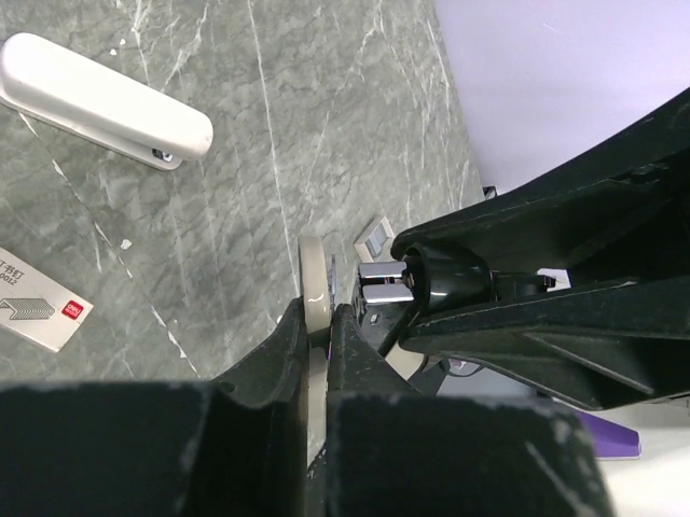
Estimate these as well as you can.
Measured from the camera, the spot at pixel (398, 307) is 13.4 cm away.
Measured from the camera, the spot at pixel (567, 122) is 66.6 cm away.
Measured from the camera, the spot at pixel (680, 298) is 10.1 cm away.
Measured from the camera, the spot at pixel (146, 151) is 27.2 cm away.
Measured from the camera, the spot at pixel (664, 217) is 13.4 cm away.
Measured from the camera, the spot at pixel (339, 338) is 10.6 cm away.
